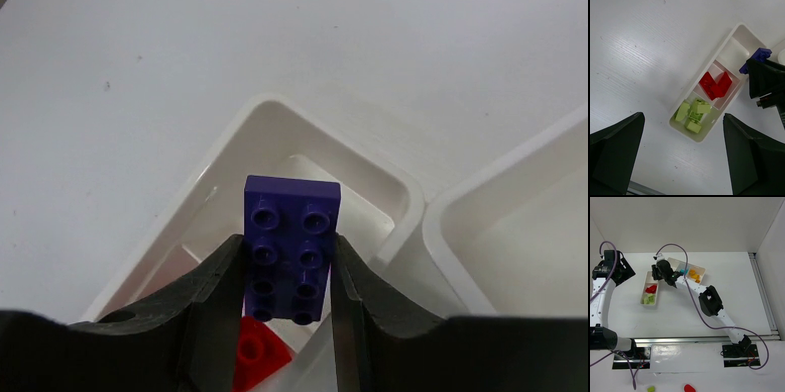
(1) How far away along the pointing direction is the narrow tray seen at 274,108 from the gripper fingertips?
Solution: The forward distance from the fingertips along the gripper's axis to the narrow tray seen at 274,108 is 75 mm.
(2) side-to-side offset of the narrow tray seen at 274,108 from fingertips
Solution: Seen from the wrist camera, the narrow tray seen at 274,108 is offset from the fingertips by 9 mm to the left.
